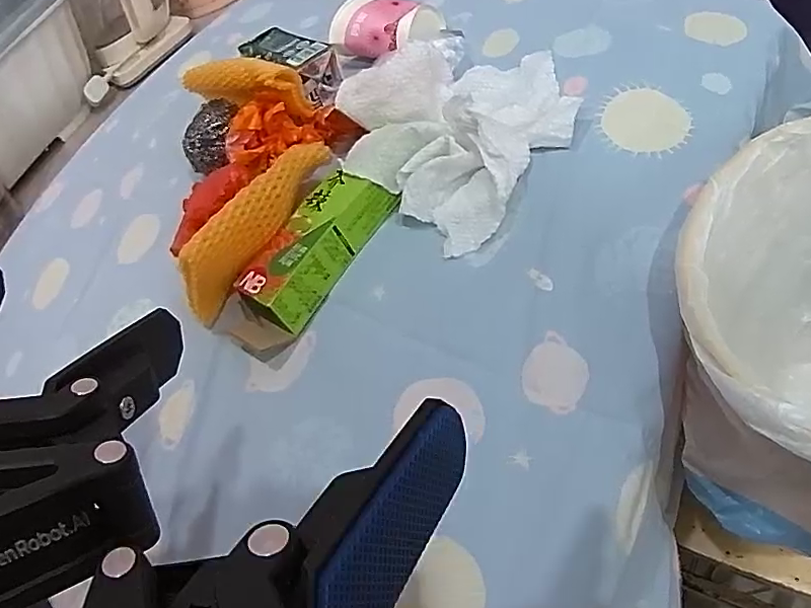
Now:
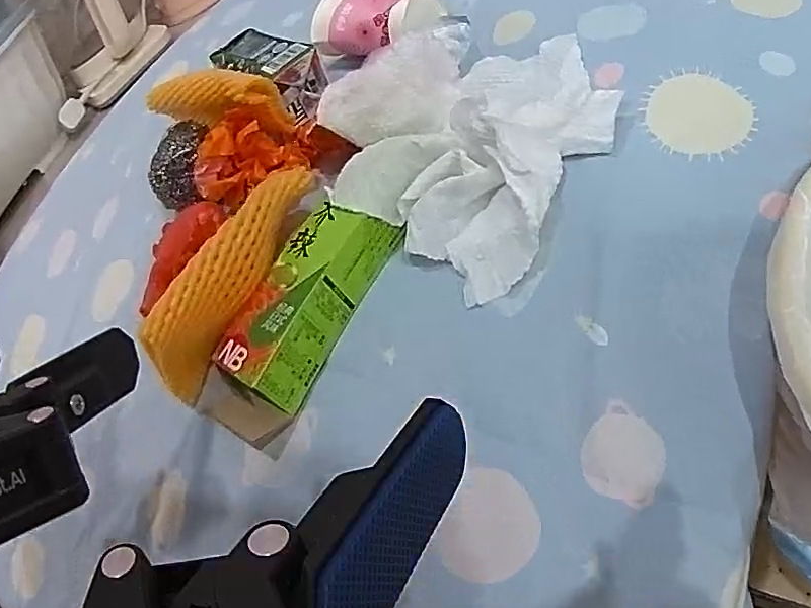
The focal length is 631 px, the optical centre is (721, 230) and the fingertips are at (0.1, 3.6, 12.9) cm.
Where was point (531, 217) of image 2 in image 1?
[501, 190]
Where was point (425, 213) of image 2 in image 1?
[417, 184]
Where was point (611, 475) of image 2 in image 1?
[543, 388]
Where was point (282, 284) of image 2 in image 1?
[298, 230]
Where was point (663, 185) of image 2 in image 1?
[609, 175]
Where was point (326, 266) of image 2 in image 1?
[335, 218]
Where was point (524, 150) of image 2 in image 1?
[500, 140]
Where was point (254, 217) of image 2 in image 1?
[280, 176]
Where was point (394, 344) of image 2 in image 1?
[384, 283]
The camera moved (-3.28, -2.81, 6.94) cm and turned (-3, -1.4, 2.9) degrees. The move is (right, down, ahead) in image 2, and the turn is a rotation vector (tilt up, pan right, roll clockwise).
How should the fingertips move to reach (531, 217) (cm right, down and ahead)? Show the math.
In image 1: (501, 190)
Lens distortion: small
Without the rotation = (501, 190) rotated by (3, 1.4, -2.9) degrees = (515, 168)
Parallax in y = 168 - 217 = -49 px
Pixels from centre = 168 - 230 = -62 px
Depth = (focal length * move down - pixels from centre * move ahead) / parallax = (631 * (-2.81) - (-62) * 6.94) / (-49) = (-1773.11 - (-430.28)) / (-49) = -1342.83 / (-49) = 27.4 cm
Right of the camera ≈ -8.5 cm
Down from the camera ≈ -0.6 cm
From the fingertips = (right, down, depth) - fingertips = (-8.5, -0.6, 27.4) - (0.1, 3.6, 12.9) = (-8.6, -4.2, 14.5) cm
Between the fingers? no
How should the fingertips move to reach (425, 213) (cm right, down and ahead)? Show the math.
In image 1: (417, 184)
Lens distortion: noticeable, but triangulation still works here
Without the rotation = (417, 184) rotated by (3, 1.4, -2.9) degrees = (432, 166)
Parallax in y = 166 - 213 = -47 px
Pixels from centre = 166 - 230 = -64 px
Depth = (focal length * move down - pixels from centre * move ahead) / parallax = (631 * (-2.81) - (-64) * 6.94) / (-47) = (-1773.11 - (-444.16)) / (-47) = -1328.95 / (-47) = 28.3 cm
Right of the camera ≈ -14.5 cm
Down from the camera ≈ -0.8 cm
From the fingertips = (right, down, depth) - fingertips = (-14.5, -0.8, 28.3) - (0.1, 3.6, 12.9) = (-14.6, -4.4, 15.4) cm
Between the fingers? no
